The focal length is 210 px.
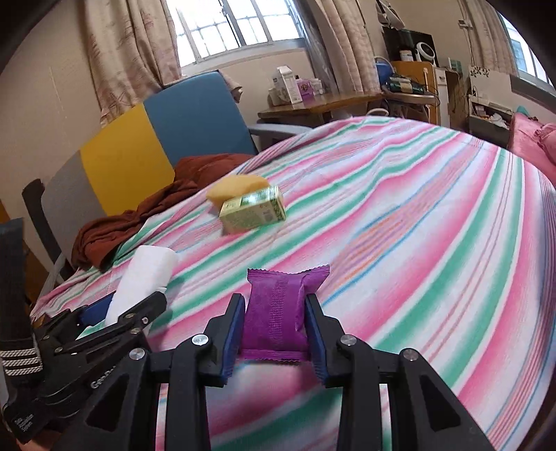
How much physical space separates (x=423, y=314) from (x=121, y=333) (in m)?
0.192

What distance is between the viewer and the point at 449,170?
211 mm

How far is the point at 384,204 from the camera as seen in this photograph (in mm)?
202

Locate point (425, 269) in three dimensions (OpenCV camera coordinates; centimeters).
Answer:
(11.5, 2.1, 13.0)

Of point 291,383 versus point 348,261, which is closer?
point 291,383

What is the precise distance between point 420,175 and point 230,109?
85.1 cm

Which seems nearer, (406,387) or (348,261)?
(406,387)

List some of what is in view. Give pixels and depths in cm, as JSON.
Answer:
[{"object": "purple snack packet", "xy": [278, 312], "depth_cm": 11.1}]

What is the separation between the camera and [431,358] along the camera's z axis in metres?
0.083

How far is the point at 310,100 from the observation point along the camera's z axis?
36.61 inches

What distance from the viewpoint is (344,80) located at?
1.038 meters

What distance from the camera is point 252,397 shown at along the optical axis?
4.11 inches

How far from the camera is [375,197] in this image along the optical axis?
216 millimetres

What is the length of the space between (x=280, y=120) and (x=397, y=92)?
0.944 meters

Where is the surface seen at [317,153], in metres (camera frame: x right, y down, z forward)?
(0.080, -0.162, 0.358)

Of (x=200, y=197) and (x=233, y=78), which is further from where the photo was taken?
(x=233, y=78)

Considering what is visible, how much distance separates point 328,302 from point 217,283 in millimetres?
106

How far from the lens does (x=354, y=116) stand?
2.779 feet
